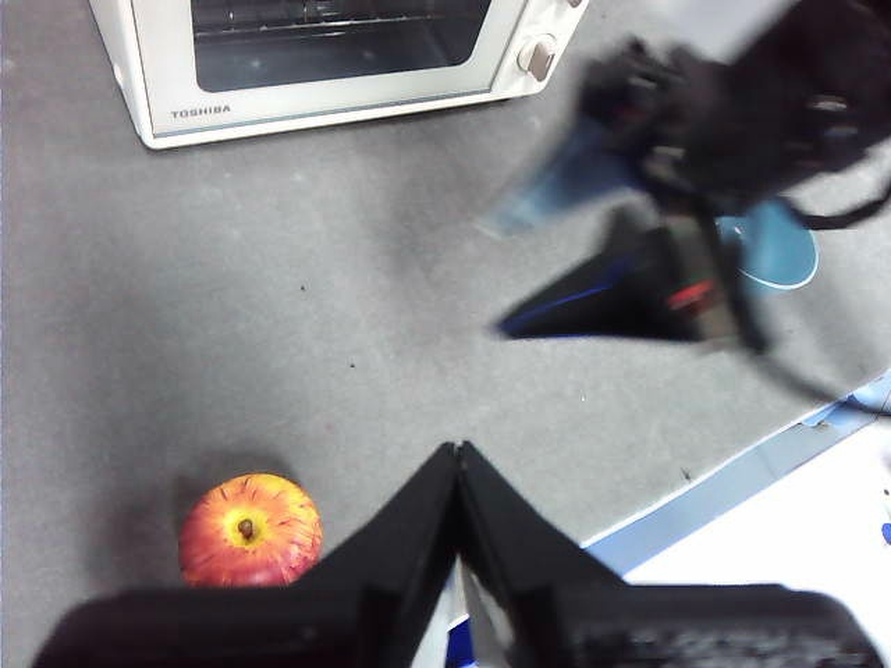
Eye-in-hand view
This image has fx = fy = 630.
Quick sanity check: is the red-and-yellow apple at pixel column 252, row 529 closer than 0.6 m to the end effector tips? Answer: yep
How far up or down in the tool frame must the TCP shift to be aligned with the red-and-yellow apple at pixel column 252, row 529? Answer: down: 0.145 m
